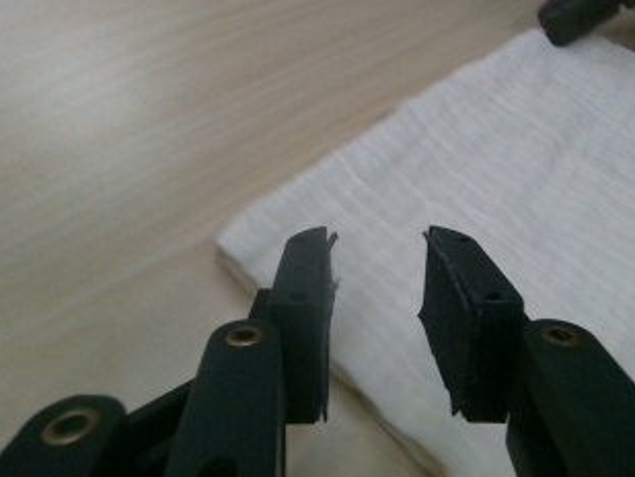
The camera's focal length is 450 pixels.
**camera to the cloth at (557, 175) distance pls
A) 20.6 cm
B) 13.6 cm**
A)

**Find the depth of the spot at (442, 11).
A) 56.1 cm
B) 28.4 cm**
B)

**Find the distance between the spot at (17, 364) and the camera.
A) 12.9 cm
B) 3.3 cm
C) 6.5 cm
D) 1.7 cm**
A)

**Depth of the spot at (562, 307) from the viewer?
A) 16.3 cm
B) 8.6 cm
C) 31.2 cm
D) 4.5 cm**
A)

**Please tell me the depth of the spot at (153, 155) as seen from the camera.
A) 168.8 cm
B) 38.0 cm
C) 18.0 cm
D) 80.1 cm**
C)

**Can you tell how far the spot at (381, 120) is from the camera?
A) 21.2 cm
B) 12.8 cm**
A)

